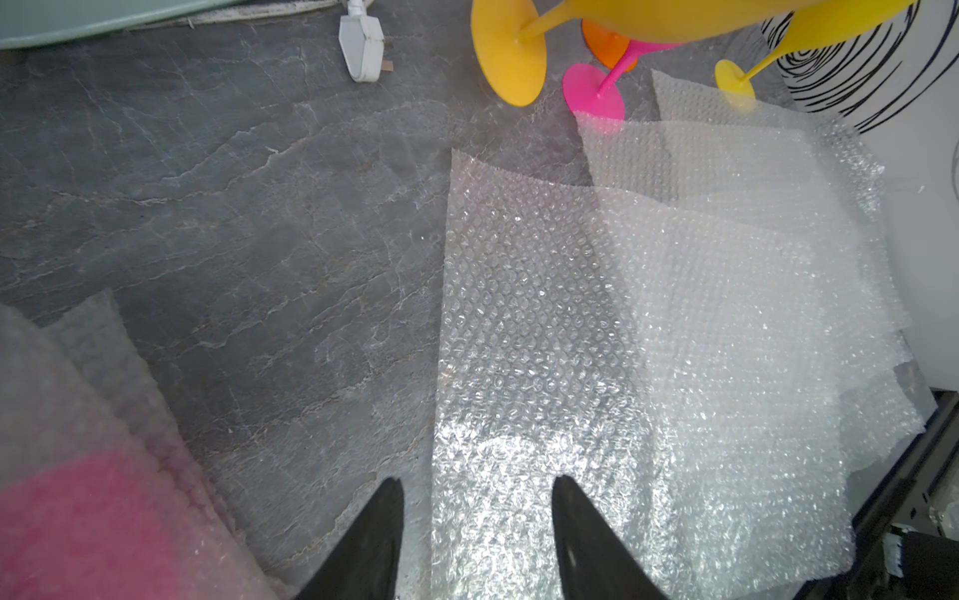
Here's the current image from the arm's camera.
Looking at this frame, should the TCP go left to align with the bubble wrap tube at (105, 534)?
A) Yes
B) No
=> A
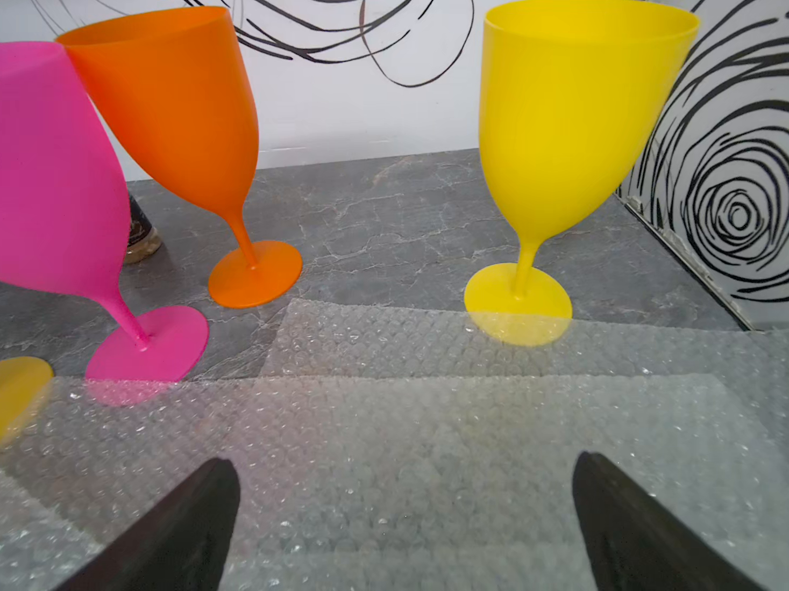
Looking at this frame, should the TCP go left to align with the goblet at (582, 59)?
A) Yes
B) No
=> B
